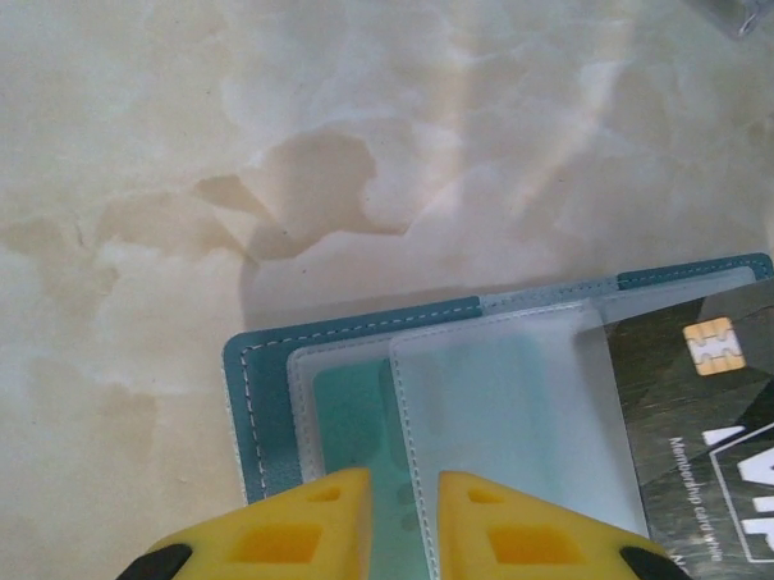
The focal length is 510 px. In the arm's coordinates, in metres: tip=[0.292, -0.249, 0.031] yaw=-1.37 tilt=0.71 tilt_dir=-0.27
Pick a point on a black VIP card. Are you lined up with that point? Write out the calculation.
Black VIP card: at (718, 371)
Where the gripper would land if lowered vertically: (388, 486)
Offset right in the image ≈ 0.061 m
Offset up in the image ≈ 0.024 m
Image right, in the arm's axes = (cos(yaw), sin(yaw)) = (cos(-1.37), sin(-1.37)) = (0.199, -0.980)
Image up, in the arm's axes = (-sin(yaw), cos(yaw)) = (0.980, 0.199)
Move = offset right × image right + offset up × image up = 0.061 × (0.199, -0.980) + 0.024 × (0.980, 0.199) = (0.036, -0.055) m
Target = tip + move = (0.292, -0.249) + (0.036, -0.055) = (0.328, -0.304) m
Distance to move = √(0.036² + (-0.055)²) = 0.066 m
Lined up (within 0.02 m)? 0.066 ≥ 0.02, so no
